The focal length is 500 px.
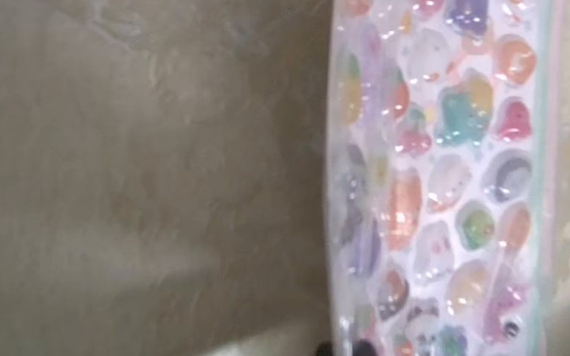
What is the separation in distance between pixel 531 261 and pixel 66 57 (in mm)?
123

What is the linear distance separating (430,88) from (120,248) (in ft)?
0.231

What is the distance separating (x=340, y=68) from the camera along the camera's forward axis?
99 mm

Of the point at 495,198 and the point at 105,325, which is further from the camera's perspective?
the point at 495,198

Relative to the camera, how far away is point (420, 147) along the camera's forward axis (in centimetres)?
11.3

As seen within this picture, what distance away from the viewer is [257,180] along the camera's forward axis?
10.3 centimetres

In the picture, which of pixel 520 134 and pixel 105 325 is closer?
pixel 105 325

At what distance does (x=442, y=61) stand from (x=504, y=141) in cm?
2.9

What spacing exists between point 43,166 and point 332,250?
0.183ft

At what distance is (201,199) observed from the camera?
100 mm

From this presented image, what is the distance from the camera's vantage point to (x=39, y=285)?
9.4 cm

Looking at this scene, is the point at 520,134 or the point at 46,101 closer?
the point at 46,101

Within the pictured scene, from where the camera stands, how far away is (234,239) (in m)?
0.105

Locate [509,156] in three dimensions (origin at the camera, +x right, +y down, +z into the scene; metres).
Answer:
(0.059, -0.005, 0.124)

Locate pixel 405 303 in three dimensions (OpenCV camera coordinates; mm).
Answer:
(29, 27, 122)

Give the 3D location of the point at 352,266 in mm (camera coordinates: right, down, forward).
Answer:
(15, 17, 112)

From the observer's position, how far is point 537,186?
0.131 meters

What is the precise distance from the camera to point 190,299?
4.13 inches

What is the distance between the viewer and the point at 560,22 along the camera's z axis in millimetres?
119

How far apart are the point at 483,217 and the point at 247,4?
0.258 feet

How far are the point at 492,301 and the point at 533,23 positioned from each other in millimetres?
70
